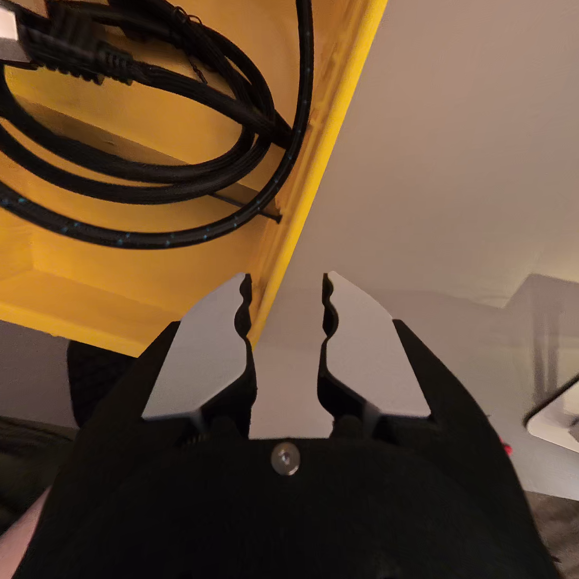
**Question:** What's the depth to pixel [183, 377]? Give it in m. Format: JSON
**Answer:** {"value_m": 0.072}

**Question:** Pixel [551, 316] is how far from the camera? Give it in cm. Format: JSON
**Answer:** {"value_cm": 26.1}

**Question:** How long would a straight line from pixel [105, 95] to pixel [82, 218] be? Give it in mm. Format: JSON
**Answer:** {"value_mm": 92}

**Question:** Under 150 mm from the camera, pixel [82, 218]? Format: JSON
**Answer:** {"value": false}

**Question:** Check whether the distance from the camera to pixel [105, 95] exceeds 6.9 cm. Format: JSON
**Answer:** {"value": true}

